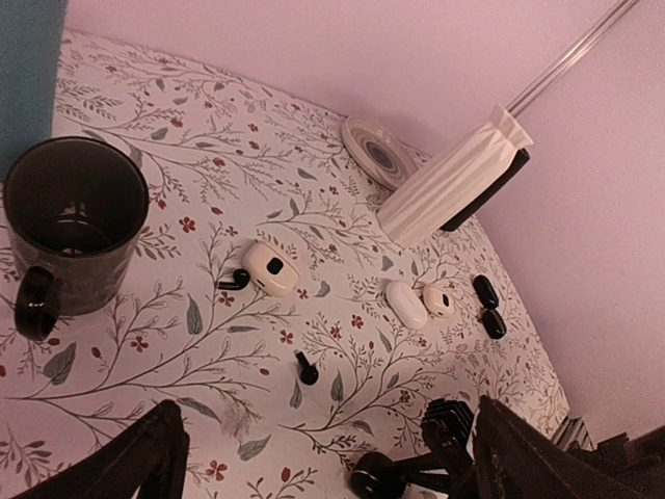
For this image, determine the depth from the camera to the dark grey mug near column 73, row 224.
Depth: 220 millimeters.
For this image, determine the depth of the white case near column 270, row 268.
Depth: 308 millimeters.
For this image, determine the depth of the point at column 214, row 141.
Depth: 397 millimeters.
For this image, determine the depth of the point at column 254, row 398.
Depth: 251 millimeters.
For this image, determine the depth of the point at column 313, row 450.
Depth: 250 millimeters.
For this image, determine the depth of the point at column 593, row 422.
Depth: 576 millimeters.
